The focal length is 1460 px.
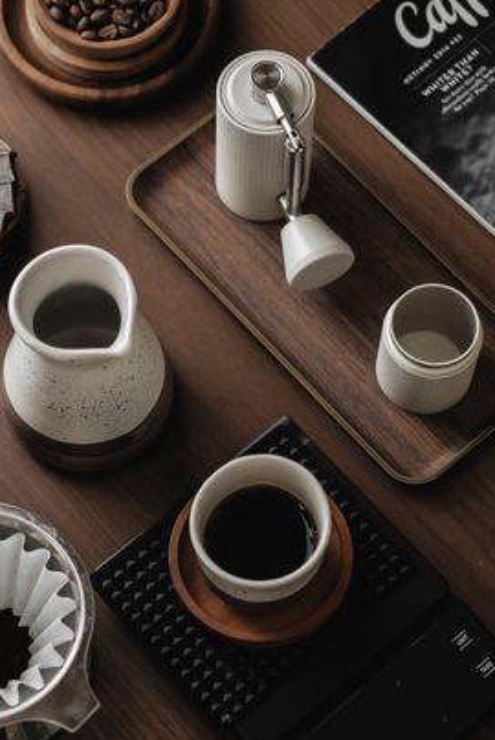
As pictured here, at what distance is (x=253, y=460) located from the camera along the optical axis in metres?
0.86

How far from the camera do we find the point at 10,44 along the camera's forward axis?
1045 mm

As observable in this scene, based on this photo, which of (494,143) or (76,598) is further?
(494,143)

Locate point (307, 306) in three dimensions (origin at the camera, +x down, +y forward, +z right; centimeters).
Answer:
(-4, 100, 4)

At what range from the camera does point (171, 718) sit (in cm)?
89

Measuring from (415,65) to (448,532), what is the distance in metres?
0.34

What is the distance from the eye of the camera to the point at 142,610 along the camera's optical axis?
90 cm

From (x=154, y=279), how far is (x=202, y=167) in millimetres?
89

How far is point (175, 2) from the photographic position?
102cm

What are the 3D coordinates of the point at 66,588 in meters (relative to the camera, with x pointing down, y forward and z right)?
(0.13, 0.85, -0.11)

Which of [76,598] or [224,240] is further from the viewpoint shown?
[224,240]

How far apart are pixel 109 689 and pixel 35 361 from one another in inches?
8.3

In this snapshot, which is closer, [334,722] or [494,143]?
[334,722]

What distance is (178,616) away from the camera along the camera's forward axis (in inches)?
35.5

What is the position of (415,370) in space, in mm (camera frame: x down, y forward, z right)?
(1, 917, 105)

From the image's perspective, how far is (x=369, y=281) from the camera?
1.00m

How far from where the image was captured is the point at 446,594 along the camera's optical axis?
912mm

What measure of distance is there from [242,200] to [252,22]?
157 mm

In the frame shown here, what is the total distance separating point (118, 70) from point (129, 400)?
0.26 meters

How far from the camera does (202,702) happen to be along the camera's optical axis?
883 millimetres

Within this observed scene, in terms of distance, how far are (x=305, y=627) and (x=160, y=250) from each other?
290mm
